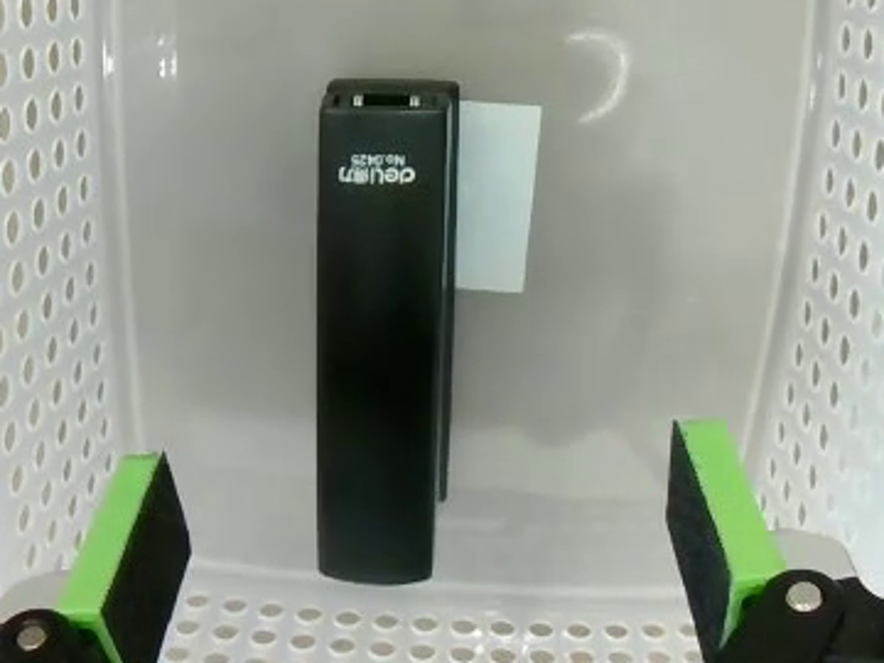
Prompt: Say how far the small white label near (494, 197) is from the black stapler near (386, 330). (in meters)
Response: approx. 0.054 meters

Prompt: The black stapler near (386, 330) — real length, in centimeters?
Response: approx. 11.9 centimeters

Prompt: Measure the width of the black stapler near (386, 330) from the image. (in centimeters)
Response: approx. 3.0 centimeters

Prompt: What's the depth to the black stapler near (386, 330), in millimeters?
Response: approx. 192 millimeters

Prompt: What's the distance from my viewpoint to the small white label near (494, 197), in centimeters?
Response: approx. 22.7 centimeters

